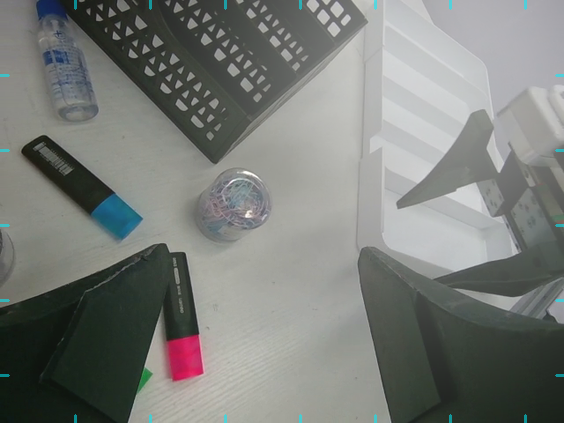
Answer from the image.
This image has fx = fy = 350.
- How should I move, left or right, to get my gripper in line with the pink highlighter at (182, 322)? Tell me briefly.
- Aligning the TCP with the pink highlighter at (182, 322) requires a shift to the left.
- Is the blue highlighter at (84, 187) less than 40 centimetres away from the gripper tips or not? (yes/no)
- Yes.
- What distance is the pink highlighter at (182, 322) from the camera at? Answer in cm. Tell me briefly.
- The pink highlighter at (182, 322) appears at a camera distance of 28.6 centimetres.
